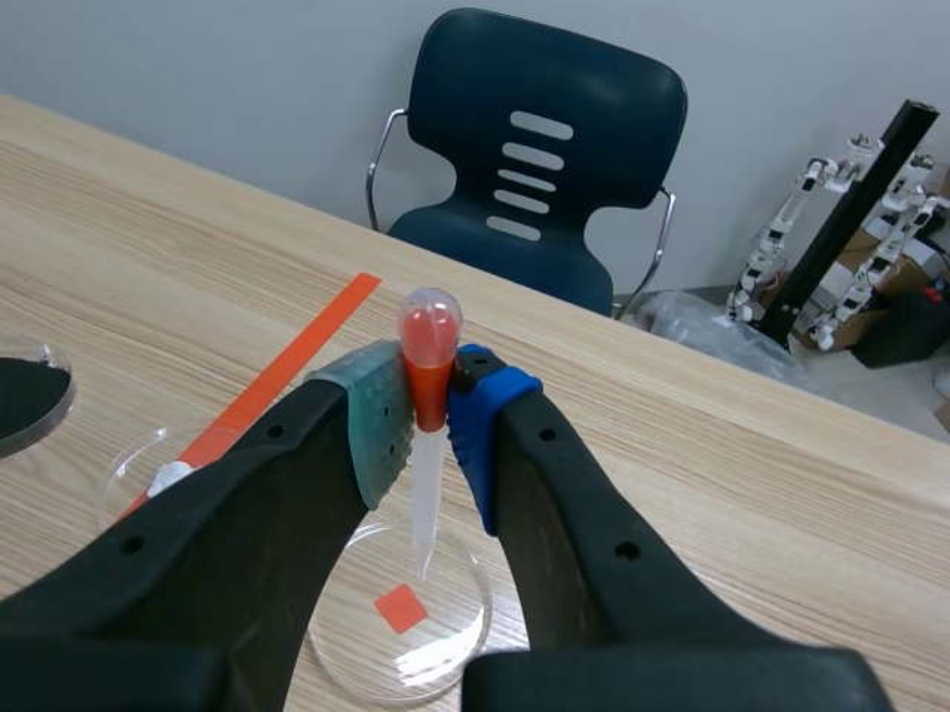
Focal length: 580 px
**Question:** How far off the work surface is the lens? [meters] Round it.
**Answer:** 0.30 meters

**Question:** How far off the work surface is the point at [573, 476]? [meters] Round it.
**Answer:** 0.24 meters

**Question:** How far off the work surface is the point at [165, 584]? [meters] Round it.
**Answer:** 0.24 meters

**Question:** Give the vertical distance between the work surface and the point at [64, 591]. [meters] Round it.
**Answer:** 0.24 meters

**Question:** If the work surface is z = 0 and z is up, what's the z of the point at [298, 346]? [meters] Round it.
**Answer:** 0.00 meters

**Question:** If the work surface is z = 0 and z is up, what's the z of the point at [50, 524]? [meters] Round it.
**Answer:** 0.00 meters

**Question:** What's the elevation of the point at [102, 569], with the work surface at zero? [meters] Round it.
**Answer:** 0.24 meters

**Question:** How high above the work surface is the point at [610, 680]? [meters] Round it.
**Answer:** 0.25 meters

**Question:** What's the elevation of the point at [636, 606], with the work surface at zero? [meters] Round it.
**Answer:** 0.25 meters

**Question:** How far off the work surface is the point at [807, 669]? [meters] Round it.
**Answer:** 0.26 meters

